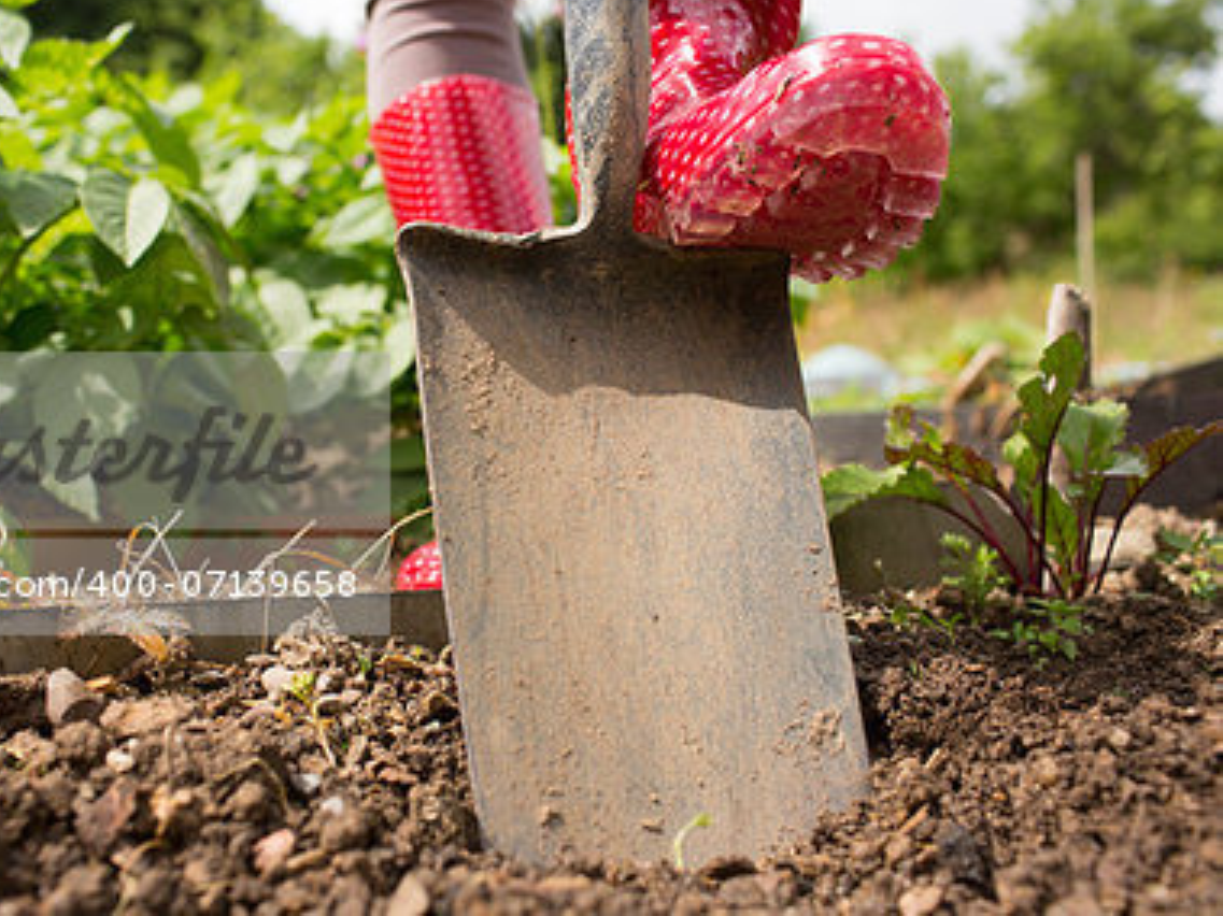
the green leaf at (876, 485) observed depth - 89.0 cm
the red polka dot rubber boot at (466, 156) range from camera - 99.0 cm
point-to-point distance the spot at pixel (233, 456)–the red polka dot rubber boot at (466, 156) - 27.7 cm
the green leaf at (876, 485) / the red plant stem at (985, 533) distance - 8.3 cm
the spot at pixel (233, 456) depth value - 110.8 cm
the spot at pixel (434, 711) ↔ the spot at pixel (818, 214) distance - 31.6 cm
